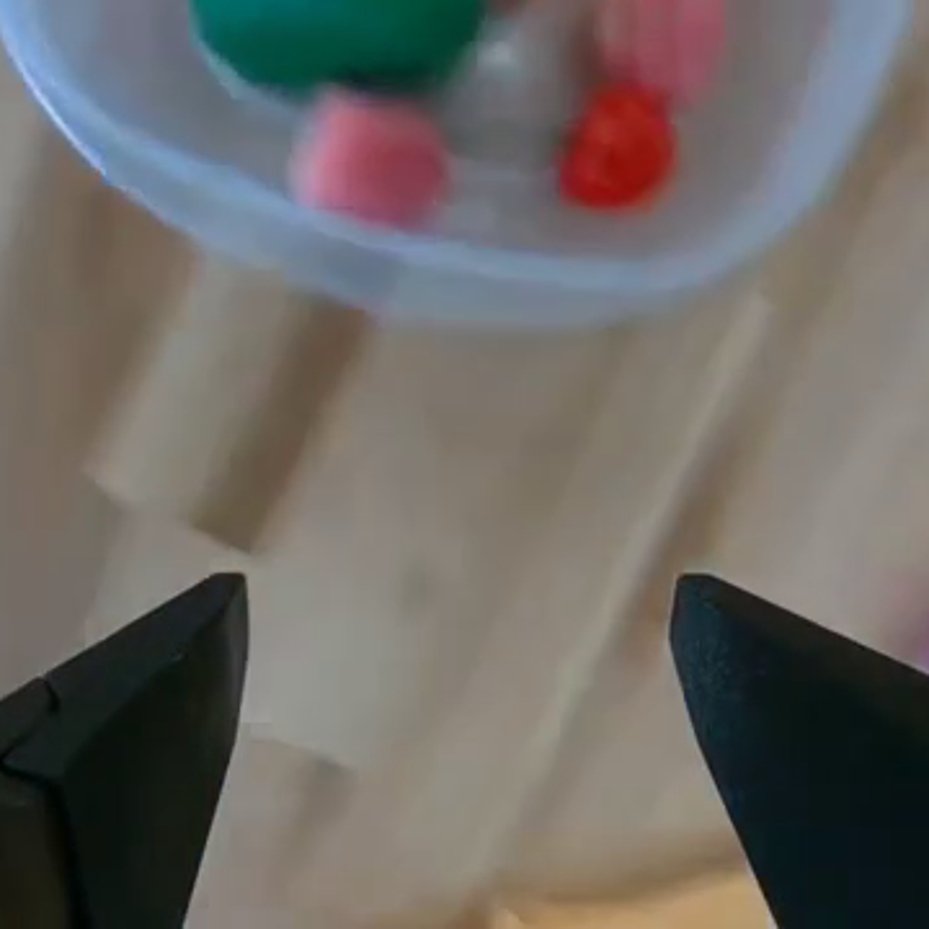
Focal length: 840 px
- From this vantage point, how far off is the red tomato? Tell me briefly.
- In camera coordinates, the red tomato has a depth of 18.0 centimetres.
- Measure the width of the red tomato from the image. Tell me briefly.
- The real-world width of the red tomato is close to 2.3 centimetres.
